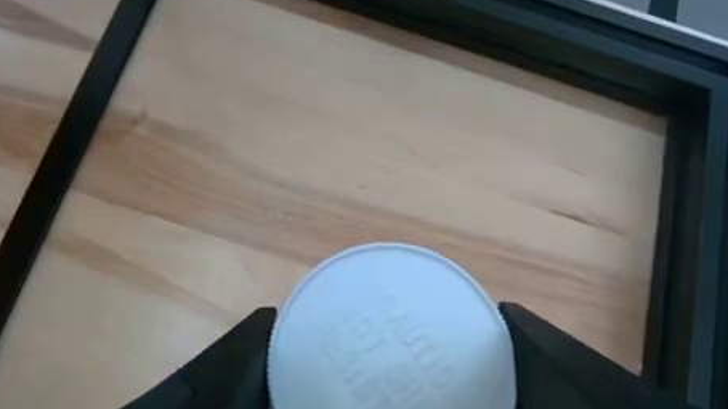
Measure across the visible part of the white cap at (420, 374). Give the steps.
Physical size ≈ 4.0 cm
Endpoints: (268, 374), (513, 374)
Size in the image = 513 − 268 = 245 px
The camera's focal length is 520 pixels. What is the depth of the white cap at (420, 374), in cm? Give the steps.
Distance from the camera = focal length × physical size ÷ size in the image = 520 × 4.0 ÷ 245 = 8.5 cm
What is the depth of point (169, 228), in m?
0.156
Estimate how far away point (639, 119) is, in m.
0.179
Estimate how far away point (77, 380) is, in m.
0.142
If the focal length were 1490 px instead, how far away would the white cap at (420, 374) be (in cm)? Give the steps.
Distance from the camera = focal length × physical size ÷ size in the image = 1490 × 4.0 ÷ 245 = 24.3 cm
